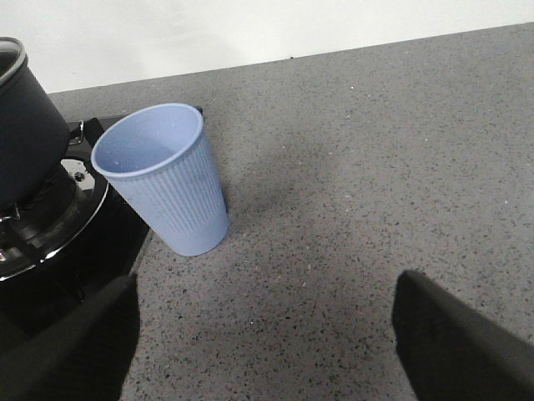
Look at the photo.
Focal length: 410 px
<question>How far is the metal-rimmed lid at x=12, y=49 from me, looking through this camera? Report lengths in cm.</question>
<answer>35.4 cm or so.</answer>
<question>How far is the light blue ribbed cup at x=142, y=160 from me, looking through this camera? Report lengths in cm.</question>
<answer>33.1 cm or so.</answer>
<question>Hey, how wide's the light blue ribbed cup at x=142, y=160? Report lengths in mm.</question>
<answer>Approximately 72 mm.</answer>
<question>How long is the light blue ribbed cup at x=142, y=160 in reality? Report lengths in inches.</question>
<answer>Around 4.7 in long.</answer>
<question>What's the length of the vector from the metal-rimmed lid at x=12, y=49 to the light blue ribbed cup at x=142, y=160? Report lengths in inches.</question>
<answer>6.1 in or so.</answer>
